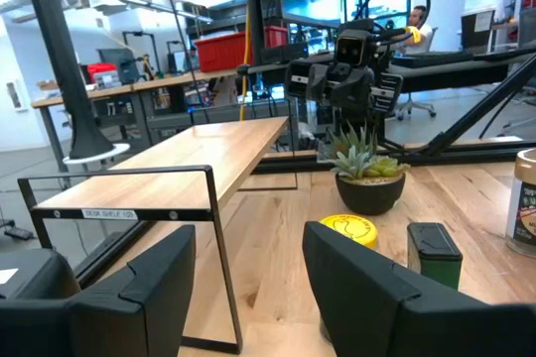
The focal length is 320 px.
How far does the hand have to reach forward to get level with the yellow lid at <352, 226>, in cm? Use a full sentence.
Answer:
In the pointing direction, the distance still to close between the jaws and the yellow lid at <352, 226> is 13.9cm.
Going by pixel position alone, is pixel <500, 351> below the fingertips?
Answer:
Yes.
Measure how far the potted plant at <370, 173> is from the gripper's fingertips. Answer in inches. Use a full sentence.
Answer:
The gap from the gripper tips to the potted plant at <370, 173> is around 16.6in.
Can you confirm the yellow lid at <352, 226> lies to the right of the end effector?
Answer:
yes
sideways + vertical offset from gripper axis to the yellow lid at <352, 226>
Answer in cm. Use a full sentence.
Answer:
Aligning the claw with the yellow lid at <352, 226> in the gripper frame takes 9.5cm to the right and 6.9cm down.
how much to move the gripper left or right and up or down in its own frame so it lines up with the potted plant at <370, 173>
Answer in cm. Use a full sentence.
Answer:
In the end effector's frame, pointing the fingers straight at the potted plant at <370, 173> calls for a shift of 20.6cm to the right and 9.4cm down.
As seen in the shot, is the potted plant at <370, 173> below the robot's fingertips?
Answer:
No.
